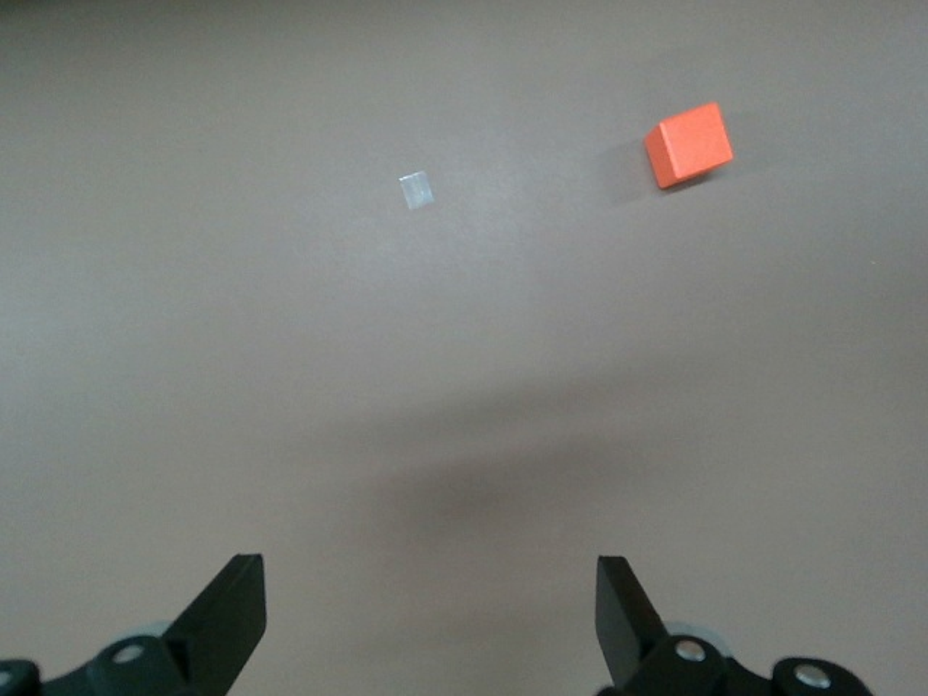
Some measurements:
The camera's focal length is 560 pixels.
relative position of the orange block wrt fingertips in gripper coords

Move the gripper 190 millimeters to the right, 208 millimeters up and 313 millimeters forward.

